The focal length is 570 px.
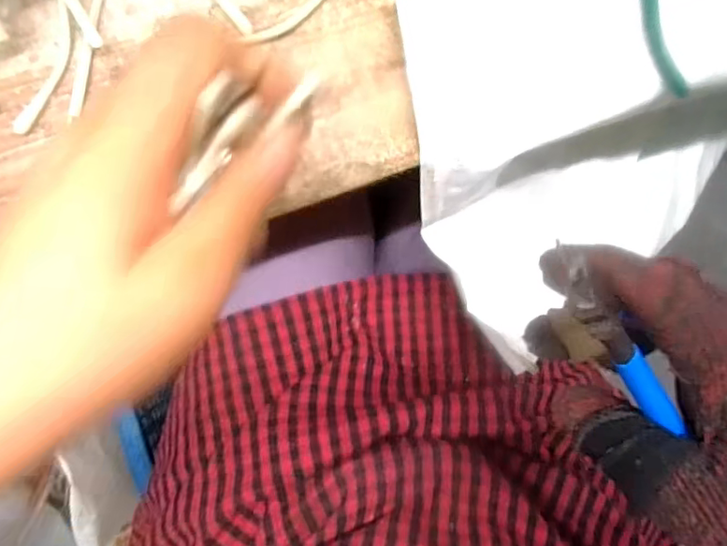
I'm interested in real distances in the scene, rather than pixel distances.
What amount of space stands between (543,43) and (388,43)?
0.086m

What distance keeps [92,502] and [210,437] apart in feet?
1.006

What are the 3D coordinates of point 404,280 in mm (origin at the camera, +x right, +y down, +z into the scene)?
(33, 5, 440)

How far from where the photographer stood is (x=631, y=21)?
29.0 centimetres

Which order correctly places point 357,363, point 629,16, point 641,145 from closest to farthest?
point 629,16
point 357,363
point 641,145

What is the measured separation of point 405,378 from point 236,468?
12.5cm

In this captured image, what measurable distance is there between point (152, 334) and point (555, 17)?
0.267 meters

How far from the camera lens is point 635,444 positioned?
0.204 m

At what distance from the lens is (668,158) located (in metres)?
0.502

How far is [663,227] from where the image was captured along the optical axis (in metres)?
0.521

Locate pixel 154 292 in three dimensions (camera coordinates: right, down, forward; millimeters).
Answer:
(-52, 4, 150)

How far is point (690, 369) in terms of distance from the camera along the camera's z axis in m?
0.198

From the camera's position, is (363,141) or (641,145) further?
(641,145)

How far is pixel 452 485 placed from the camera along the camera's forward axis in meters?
0.353

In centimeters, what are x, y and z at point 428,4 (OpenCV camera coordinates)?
(3.5, -14.3, 28.8)

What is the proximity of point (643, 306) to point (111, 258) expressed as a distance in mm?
170

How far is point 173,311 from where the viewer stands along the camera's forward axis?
0.155 metres

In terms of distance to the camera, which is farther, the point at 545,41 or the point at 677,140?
the point at 677,140

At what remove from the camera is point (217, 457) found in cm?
38.2

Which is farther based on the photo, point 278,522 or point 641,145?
point 641,145

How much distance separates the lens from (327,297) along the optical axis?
412mm

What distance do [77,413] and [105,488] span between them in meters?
0.545

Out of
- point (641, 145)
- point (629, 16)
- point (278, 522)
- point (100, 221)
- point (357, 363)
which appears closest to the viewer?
point (100, 221)
